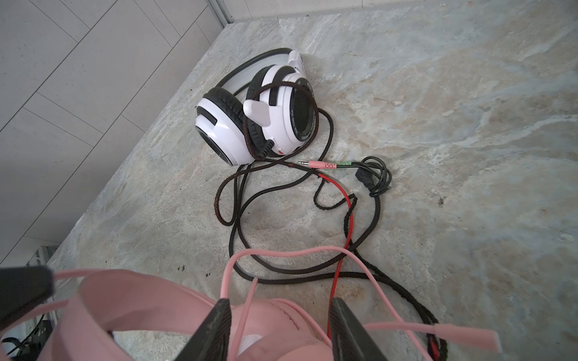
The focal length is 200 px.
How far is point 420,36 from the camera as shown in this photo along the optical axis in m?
0.281

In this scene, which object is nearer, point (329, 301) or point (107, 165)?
point (329, 301)

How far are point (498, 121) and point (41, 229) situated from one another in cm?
83.5

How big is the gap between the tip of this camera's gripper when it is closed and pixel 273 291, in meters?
0.142

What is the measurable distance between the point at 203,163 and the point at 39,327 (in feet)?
1.272

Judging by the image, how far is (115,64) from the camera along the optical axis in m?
0.471

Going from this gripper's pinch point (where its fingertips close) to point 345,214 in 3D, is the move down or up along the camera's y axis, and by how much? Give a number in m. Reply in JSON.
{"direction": "up", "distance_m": 0.029}

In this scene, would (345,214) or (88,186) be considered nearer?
(345,214)

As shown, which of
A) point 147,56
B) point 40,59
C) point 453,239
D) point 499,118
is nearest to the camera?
point 453,239

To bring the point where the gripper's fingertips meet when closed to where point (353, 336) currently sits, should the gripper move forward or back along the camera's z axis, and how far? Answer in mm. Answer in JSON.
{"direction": "back", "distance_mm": 26}

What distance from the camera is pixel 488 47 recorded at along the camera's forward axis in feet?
0.777

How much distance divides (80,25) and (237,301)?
1.943 ft

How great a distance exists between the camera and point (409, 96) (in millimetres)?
252

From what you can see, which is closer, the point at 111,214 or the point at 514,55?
the point at 514,55

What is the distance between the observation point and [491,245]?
169mm

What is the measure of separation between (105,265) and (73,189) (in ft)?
0.851

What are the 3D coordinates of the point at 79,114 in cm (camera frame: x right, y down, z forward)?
(-44.6, -16.9, 45.5)

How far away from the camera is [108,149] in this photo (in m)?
0.514

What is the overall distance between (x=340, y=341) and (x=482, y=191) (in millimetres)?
205

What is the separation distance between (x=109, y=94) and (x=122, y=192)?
0.231 metres

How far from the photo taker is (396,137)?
0.782 feet

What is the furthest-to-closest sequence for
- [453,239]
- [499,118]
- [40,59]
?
1. [40,59]
2. [499,118]
3. [453,239]

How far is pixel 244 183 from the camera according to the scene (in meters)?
0.303

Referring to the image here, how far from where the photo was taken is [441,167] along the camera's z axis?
0.207 meters

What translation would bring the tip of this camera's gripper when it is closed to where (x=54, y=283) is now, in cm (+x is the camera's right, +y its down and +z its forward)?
(-10.4, -1.2, 0.1)

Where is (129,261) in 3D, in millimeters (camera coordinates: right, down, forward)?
(-251, 105, 343)

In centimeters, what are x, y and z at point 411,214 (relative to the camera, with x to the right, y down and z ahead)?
(13.3, 1.9, 20.1)
